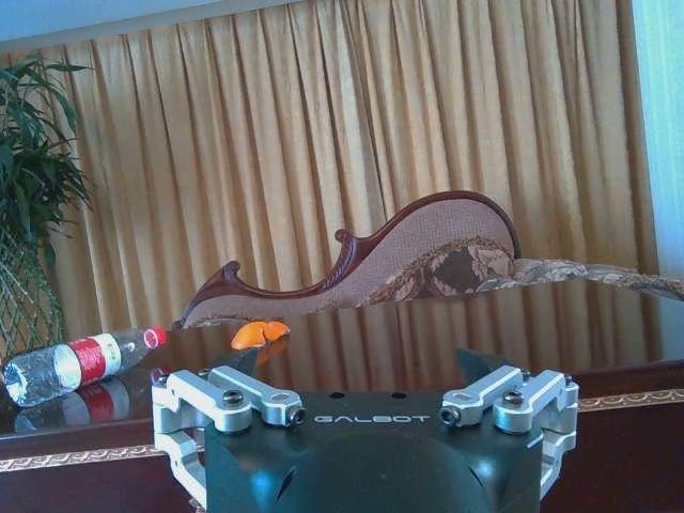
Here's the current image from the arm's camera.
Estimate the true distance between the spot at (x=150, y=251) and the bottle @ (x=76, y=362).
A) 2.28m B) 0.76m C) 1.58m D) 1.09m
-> A) 2.28m
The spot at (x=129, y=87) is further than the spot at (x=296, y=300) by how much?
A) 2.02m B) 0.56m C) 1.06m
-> B) 0.56m
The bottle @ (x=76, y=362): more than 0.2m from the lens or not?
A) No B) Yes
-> B) Yes
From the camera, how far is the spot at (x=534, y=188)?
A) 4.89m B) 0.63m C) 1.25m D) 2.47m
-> D) 2.47m
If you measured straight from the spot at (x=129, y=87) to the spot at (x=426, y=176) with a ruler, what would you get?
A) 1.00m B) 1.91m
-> B) 1.91m
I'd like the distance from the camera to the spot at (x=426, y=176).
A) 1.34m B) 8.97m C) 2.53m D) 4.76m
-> C) 2.53m
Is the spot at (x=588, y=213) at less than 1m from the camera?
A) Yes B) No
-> B) No
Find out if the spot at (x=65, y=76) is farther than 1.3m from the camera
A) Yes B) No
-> A) Yes
